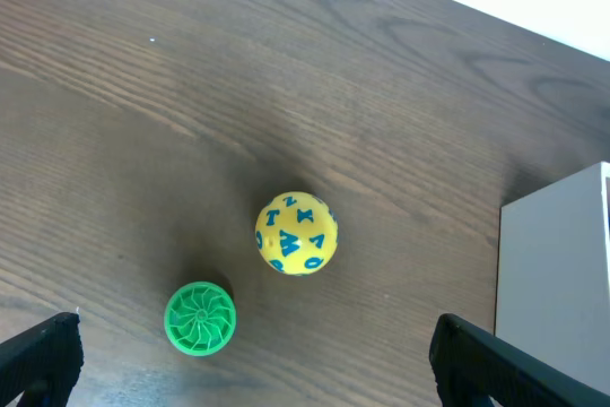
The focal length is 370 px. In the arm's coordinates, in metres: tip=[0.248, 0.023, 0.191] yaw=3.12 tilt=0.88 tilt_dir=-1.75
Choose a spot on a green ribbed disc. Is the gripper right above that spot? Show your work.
Green ribbed disc: at (199, 321)
Spot straight below the gripper: (202, 352)
Offset right in the picture ≈ -0.004 m
Offset up in the picture ≈ 0.020 m
Picture right, in the arm's axes = (cos(yaw), sin(yaw)) = (cos(3.12), sin(3.12)) = (-1.000, 0.022)
Picture up, in the arm's axes = (-sin(yaw), cos(yaw)) = (-0.022, -1.000)
Move = offset right × picture right + offset up × picture up = -0.004 × (-1.000, 0.022) + 0.020 × (-0.022, -1.000) = (0.004, -0.020) m
Target = tip + move = (0.248, 0.023) + (0.004, -0.020) = (0.252, 0.003) m
Distance to move = √(0.004² + (-0.020)²) = 0.02040 m
Lined up (within 0.02 m)? 0.02040 ≥ 0.02, so no
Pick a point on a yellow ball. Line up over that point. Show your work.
Yellow ball: at (297, 227)
Spot straight below the gripper: (202, 352)
Offset right in the picture ≈ 0.059 m
Offset up in the picture ≈ 0.081 m
Picture right, in the arm's axes = (cos(yaw), sin(yaw)) = (cos(3.12), sin(3.12)) = (-1.000, 0.022)
Picture up, in the arm's axes = (-sin(yaw), cos(yaw)) = (-0.022, -1.000)
Move = offset right × picture right + offset up × picture up = 0.059 × (-1.000, 0.022) + 0.081 × (-0.022, -1.000) = (-0.061, -0.080) m
Target = tip + move = (0.248, 0.023) + (-0.061, -0.080) = (0.187, -0.057) m
Distance to move = √((-0.061)² + (-0.080)²) = 0.101 m
Already lined up (within 0.02 m)? 0.101 ≥ 0.02, so no
